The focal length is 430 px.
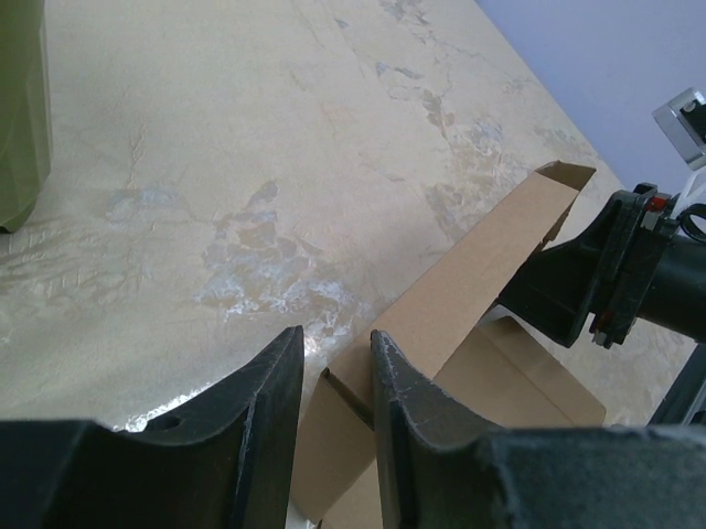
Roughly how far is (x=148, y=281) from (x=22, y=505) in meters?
0.25

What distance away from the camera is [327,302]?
30.3 cm

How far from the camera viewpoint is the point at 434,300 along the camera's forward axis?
0.567 feet

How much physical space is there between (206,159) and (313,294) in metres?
0.13

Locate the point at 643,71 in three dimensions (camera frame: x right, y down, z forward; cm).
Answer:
(40.2, -28.0, 60.3)

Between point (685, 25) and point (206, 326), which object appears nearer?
point (206, 326)

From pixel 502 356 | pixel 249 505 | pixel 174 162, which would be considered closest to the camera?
pixel 249 505

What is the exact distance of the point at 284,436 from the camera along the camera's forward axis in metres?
0.11

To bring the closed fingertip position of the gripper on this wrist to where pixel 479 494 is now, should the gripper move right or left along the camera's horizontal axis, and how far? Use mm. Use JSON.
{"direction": "right", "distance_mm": 18}

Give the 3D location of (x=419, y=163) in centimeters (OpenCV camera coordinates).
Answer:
(5.9, -10.3, 42.6)

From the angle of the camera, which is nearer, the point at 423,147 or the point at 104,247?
the point at 104,247

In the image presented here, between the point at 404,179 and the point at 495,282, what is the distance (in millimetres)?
236

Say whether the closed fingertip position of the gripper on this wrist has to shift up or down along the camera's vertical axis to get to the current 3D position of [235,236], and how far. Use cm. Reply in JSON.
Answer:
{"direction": "up", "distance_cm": 4.6}

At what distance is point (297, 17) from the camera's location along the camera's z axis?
45.1 centimetres

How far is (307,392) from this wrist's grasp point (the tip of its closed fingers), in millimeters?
131

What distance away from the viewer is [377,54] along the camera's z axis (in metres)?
0.49

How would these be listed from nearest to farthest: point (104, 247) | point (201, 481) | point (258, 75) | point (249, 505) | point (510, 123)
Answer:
point (201, 481) → point (249, 505) → point (104, 247) → point (258, 75) → point (510, 123)

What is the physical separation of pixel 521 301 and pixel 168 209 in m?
0.25

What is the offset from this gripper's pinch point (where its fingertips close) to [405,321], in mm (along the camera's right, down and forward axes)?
(25, -4, 15)

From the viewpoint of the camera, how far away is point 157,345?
23.9cm

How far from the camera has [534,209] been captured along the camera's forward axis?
23.2cm

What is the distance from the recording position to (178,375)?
0.778 feet

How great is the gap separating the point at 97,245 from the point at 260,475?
222 mm

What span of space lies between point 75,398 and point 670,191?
2.434 feet

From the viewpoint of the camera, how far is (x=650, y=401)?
16.36 inches

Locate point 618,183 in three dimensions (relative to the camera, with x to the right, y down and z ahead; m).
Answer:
(0.376, -0.123, 0.621)
